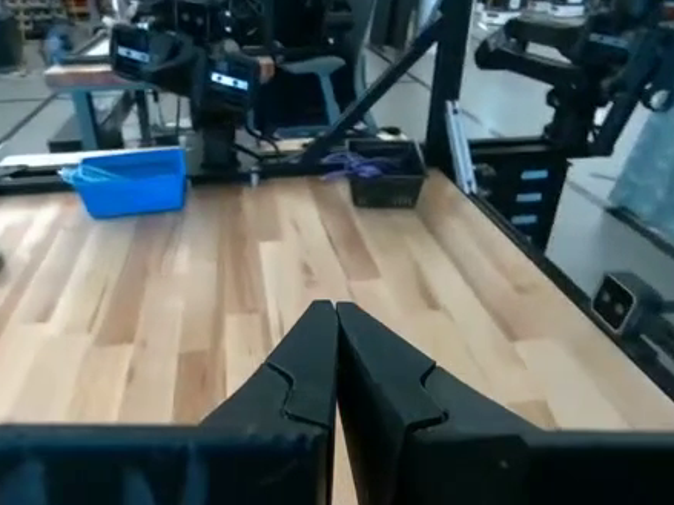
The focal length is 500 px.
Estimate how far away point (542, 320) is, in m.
0.50
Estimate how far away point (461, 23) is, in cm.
74.0
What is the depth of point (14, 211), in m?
0.75
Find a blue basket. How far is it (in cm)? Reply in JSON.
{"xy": [149, 191], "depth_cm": 70.6}
